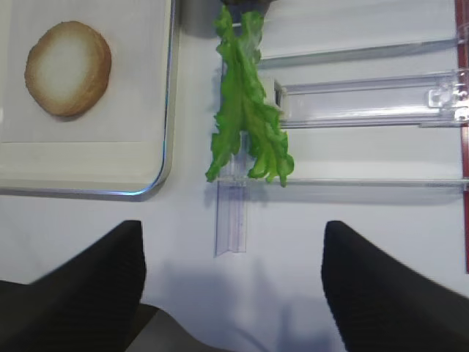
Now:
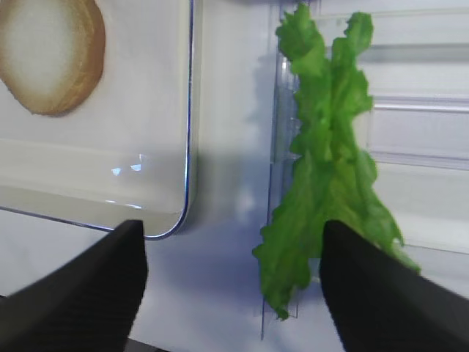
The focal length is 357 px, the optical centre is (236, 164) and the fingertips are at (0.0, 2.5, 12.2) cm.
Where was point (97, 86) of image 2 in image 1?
[102, 96]
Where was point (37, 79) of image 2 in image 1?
[59, 90]
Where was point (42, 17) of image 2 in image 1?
[67, 48]
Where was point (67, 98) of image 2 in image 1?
[79, 102]
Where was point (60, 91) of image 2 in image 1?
[75, 96]
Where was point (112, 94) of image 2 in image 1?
[113, 100]
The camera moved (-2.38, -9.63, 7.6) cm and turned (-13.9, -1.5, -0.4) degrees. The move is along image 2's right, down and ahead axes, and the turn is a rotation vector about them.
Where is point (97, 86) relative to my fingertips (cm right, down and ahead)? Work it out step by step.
In image 1: (102, 96)
Lens distortion: small
Without the rotation = (102, 96) rotated by (13.9, 1.5, 0.4) degrees = (103, 0)
Shift in y = 0 − 86 = -86 px
Pixels from centre = 0 − 164 = -164 px
Depth = (focal length × move down − pixels from centre × move ahead) ÷ shift = (357 × (-9.63) − (-164) × 7.6) ÷ (-86) = (-3437.91 − (-1246.4)) ÷ (-86) = -2191.51 ÷ (-86) = 25.5 cm
Right of the camera = (x − centre x) × depth ÷ focal length = (97 − 236) × 25.5 ÷ 357 = -9.9 cm
Down from the camera = (y − centre y) × depth ÷ focal length = (86 − 164) × 25.5 ÷ 357 = -5.6 cm
From the fingertips = (right, down, depth) − fingertips = (-9.9, -5.6, 25.5) − (0.0, 2.5, 12.2) = (-9.9, -8.1, 13.3) cm
Is that point where the fingertips would close? no
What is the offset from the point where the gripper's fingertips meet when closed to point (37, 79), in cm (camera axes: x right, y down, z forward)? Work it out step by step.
In image 1: (59, 90)
Lens distortion: small
Without the rotation = (59, 90) rotated by (13.9, 1.5, 0.4) degrees = (57, -7)
Shift in y = -7 − 79 = -86 px
Pixels from centre = -7 − 164 = -171 px
Depth = (focal length × move down − pixels from centre × move ahead) ÷ shift = (357 × (-9.63) − (-171) × 7.6) ÷ (-86) = (-3437.91 − (-1299.6)) ÷ (-86) = -2138.31 ÷ (-86) = 24.9 cm
Right of the camera = (x − centre x) × depth ÷ focal length = (37 − 236) × 24.9 ÷ 357 = -13.9 cm
Down from the camera = (y − centre y) × depth ÷ focal length = (79 − 164) × 24.9 ÷ 357 = -5.9 cm
From the fingertips = (right, down, depth) − fingertips = (-13.9, -5.9, 24.9) − (0.0, 2.5, 12.2) = (-13.9, -8.4, 12.7) cm
Is that point where the fingertips would close? no
